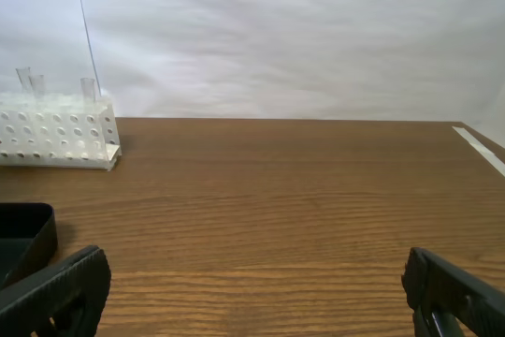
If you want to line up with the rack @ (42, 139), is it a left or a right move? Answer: left
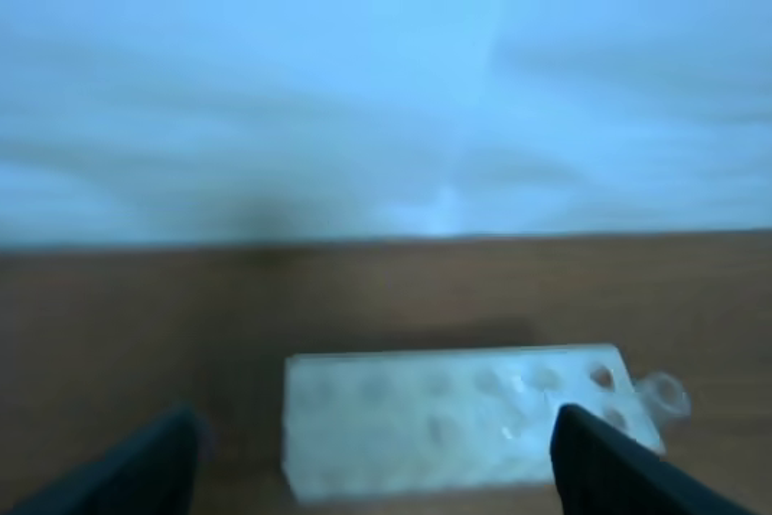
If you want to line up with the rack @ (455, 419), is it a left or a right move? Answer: right
